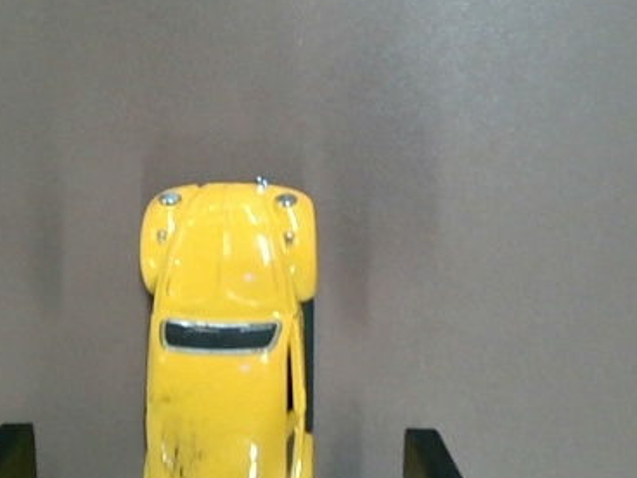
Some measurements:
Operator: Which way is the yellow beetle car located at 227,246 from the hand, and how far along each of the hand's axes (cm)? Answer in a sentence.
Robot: Travel 0.1 centimetres to the right, 4.9 centimetres up and 0.3 centimetres forward.
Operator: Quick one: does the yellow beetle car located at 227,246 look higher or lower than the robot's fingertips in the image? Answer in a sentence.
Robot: The yellow beetle car located at 227,246 is higher in the image.
